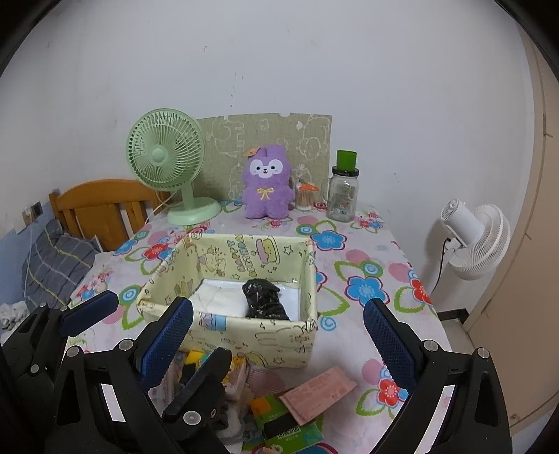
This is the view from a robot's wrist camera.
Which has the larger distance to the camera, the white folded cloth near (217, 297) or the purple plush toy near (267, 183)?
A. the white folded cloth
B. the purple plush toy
B
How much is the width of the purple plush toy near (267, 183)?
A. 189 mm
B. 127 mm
B
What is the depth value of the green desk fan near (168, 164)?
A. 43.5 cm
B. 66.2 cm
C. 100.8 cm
A
